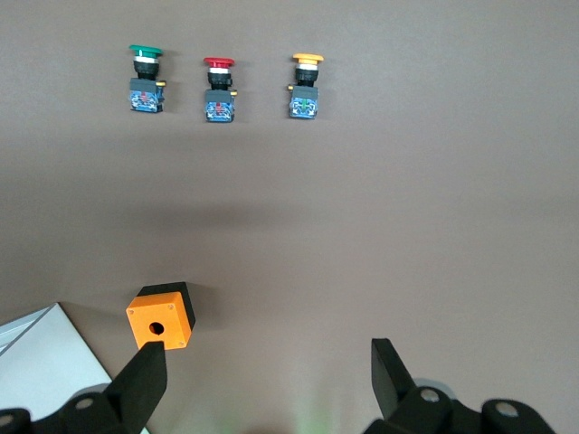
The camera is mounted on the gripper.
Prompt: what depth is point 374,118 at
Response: 0.476 meters

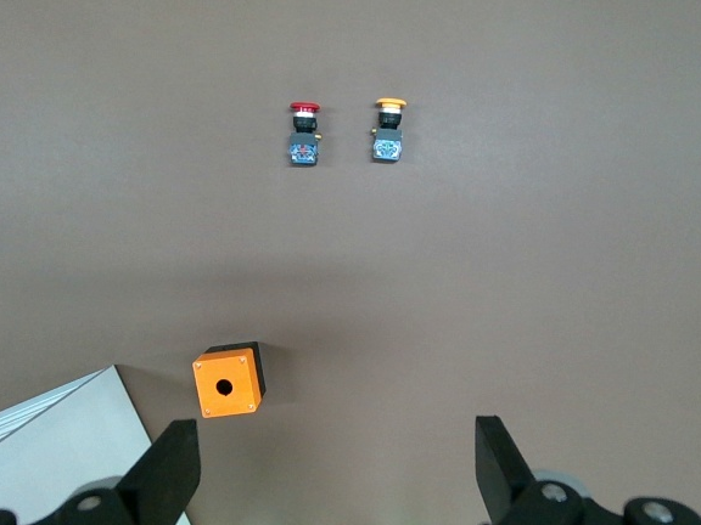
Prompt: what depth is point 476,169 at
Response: 0.623 meters

